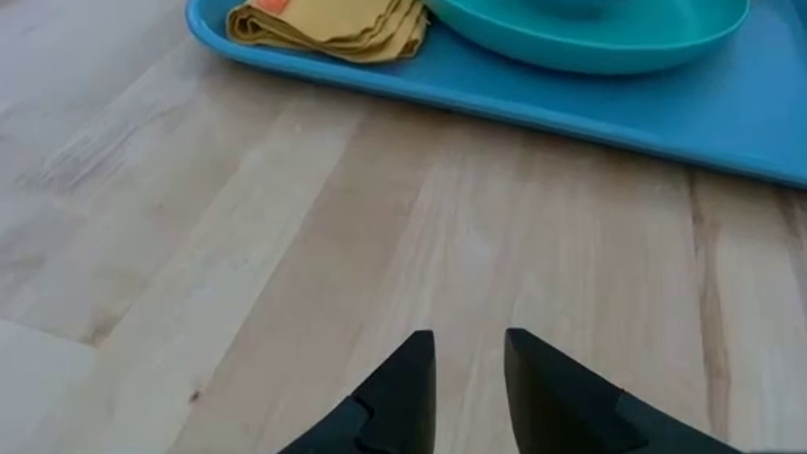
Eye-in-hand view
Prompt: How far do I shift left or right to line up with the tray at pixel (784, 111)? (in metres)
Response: Right by 0.227 m

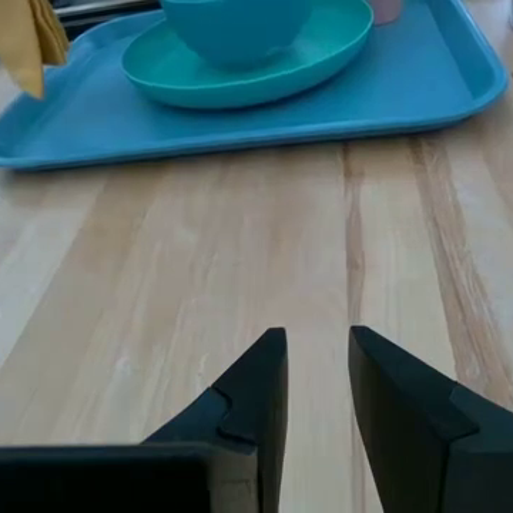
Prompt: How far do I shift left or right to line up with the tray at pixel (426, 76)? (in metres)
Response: Right by 0.126 m

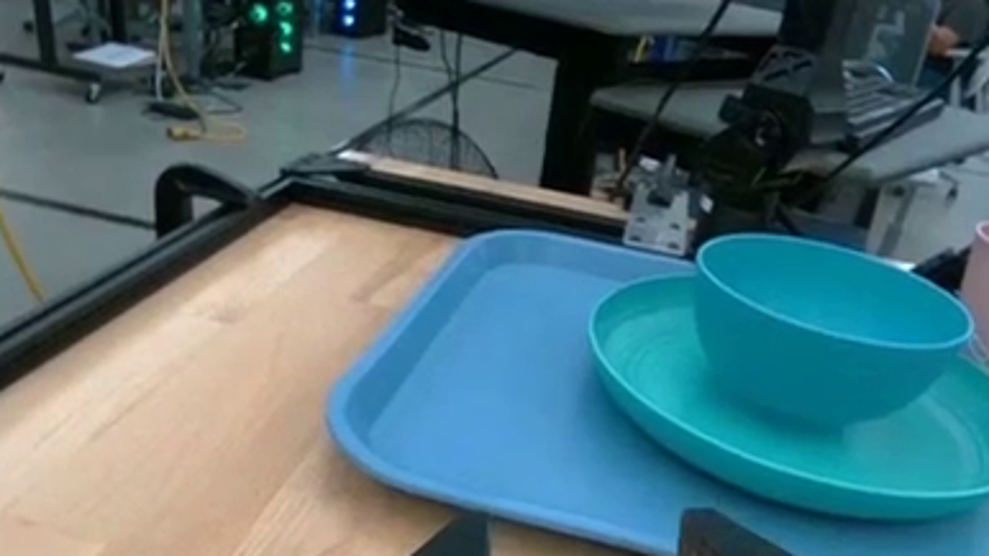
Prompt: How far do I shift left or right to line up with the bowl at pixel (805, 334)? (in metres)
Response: Right by 0.139 m

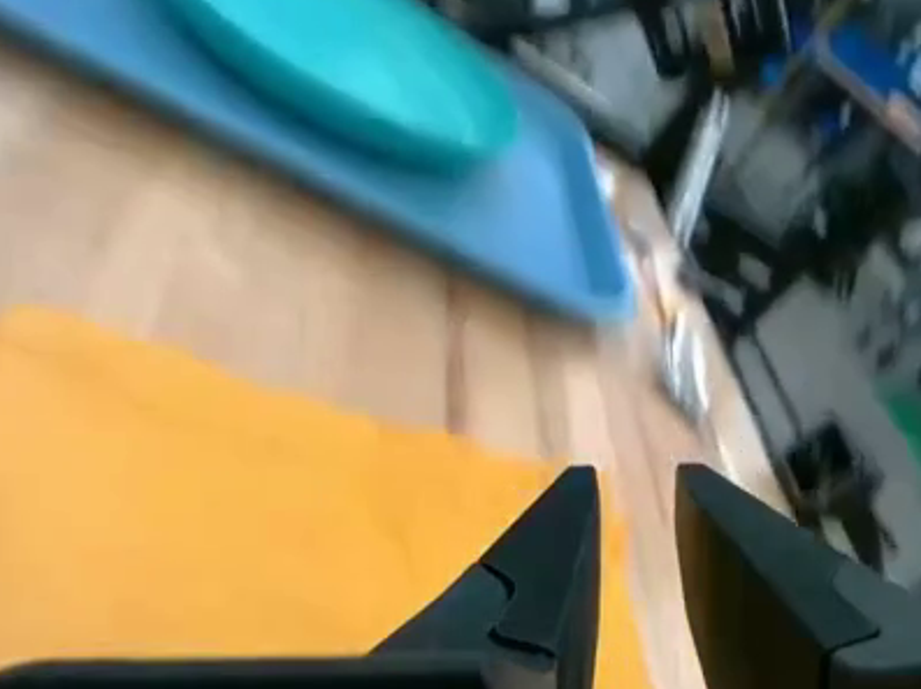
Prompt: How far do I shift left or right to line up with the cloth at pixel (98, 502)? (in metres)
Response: Left by 0.135 m

